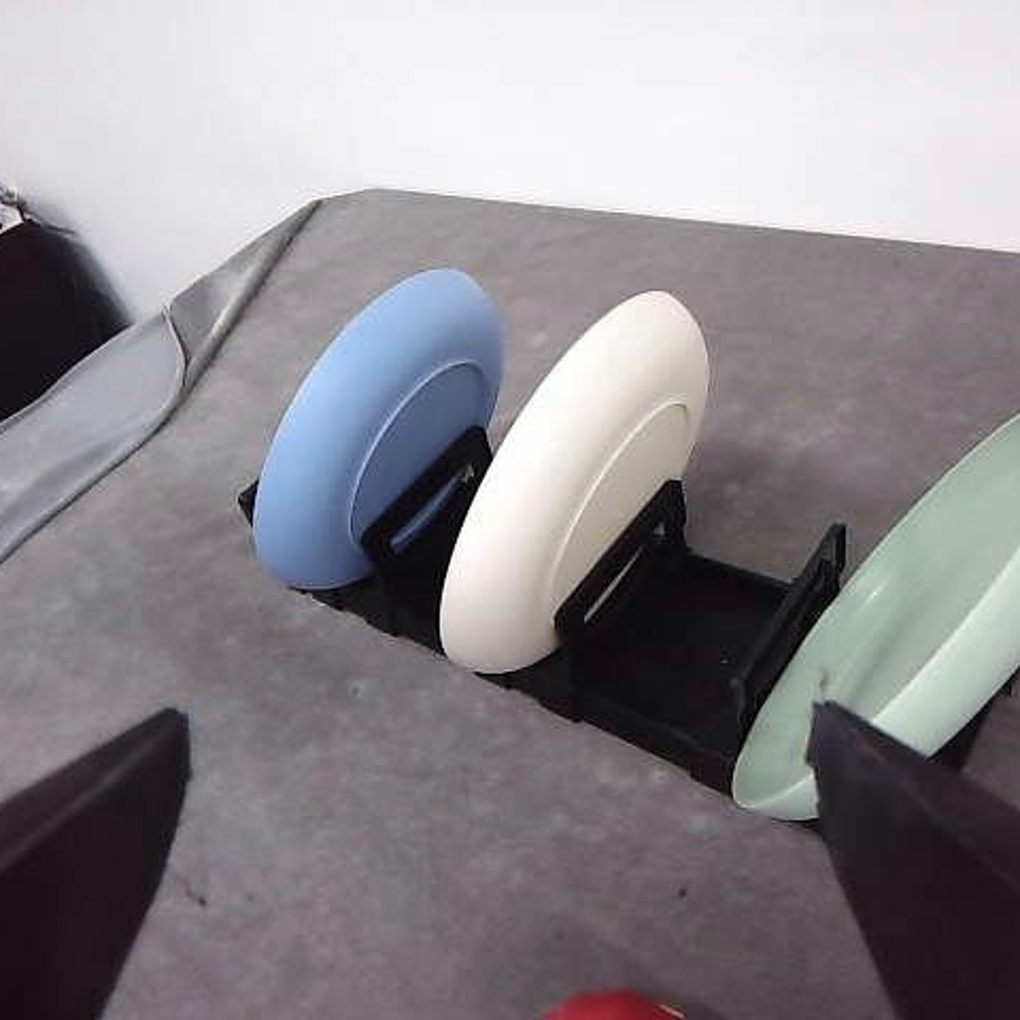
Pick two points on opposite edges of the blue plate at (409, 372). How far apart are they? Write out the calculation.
Physical size ≈ 18.5 cm
Edge pixels: (265, 564), (482, 291)
Size in pixels = sqrt((482 - 265)^2 + (564 - 291)^2) = 349 px
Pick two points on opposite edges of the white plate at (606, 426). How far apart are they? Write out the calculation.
Physical size ≈ 18.6 cm
Edge pixels: (447, 652), (693, 319)
Size in pixels = sqrt((693 - 447)^2 + (652 - 319)^2) = 414 px
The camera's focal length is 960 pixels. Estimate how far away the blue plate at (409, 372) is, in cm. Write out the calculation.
Depth = focal length * physical size / size in pixels = 960 * 18.5 / 349 = 50.9 cm
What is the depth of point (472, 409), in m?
0.556
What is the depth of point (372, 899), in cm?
44.4
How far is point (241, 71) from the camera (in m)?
1.099
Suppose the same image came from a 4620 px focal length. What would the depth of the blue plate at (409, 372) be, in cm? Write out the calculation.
Depth = focal length * physical size / size in pixels = 4620 * 18.5 / 349 = 244.9 cm
